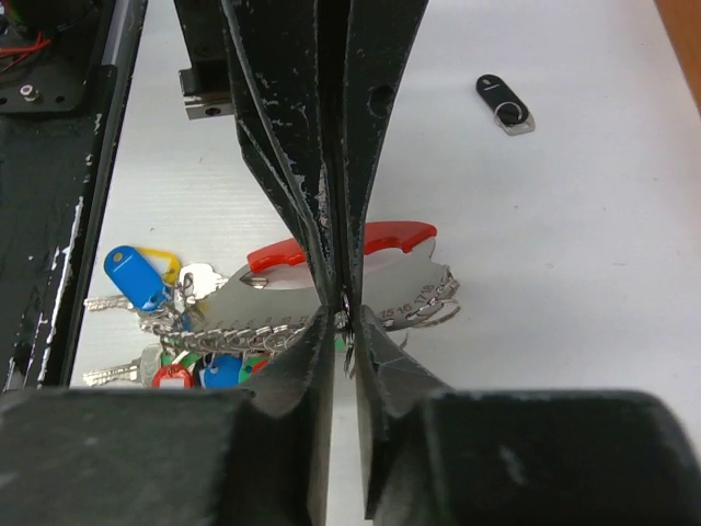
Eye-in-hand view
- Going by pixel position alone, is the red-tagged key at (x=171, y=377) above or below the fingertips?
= below
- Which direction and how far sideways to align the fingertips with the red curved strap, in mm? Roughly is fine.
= 43 left
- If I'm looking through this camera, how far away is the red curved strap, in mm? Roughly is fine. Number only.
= 245
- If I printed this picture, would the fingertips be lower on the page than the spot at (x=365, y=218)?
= yes
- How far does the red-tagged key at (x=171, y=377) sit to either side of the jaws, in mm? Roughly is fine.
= 94 left
